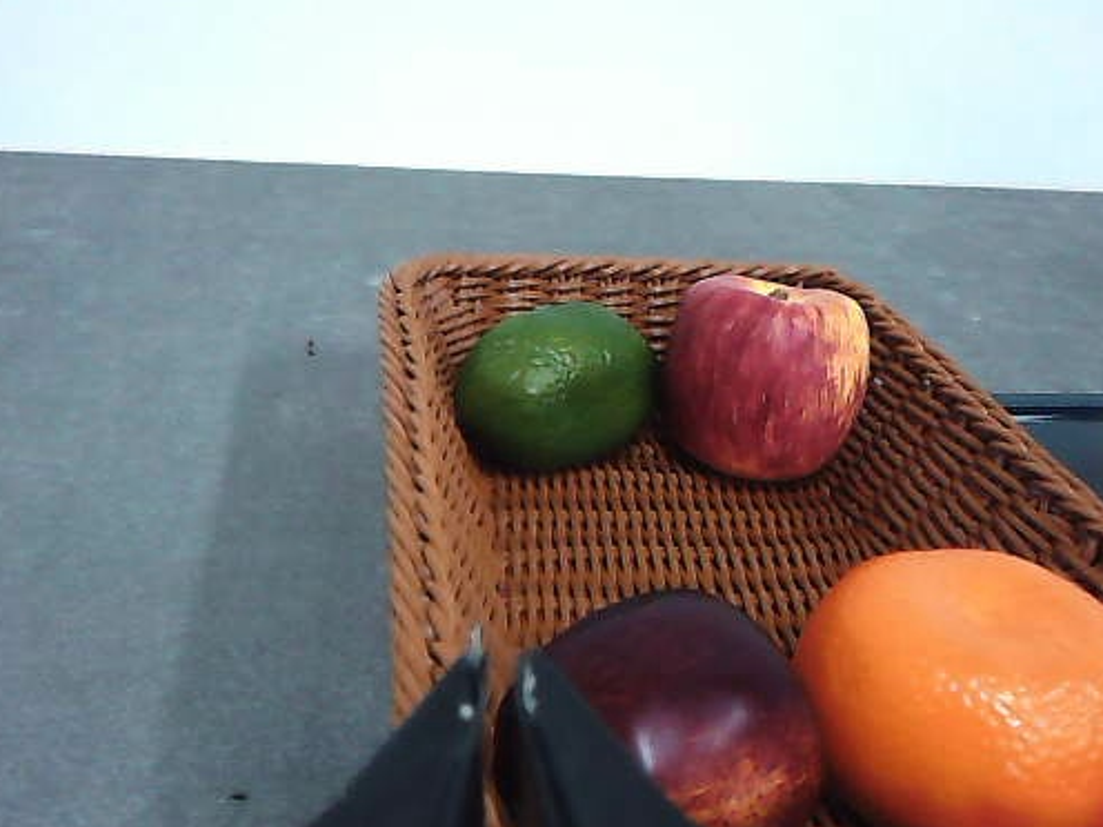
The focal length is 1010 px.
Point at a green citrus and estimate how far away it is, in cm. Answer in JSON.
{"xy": [554, 385], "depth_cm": 33.9}
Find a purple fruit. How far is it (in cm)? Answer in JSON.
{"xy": [688, 719], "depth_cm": 19.8}
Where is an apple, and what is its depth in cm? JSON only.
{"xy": [768, 376], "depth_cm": 33.6}
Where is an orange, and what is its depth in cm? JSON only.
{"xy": [977, 701], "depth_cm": 21.0}
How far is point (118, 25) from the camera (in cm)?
64.8
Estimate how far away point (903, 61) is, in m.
0.721
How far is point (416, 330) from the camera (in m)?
0.345
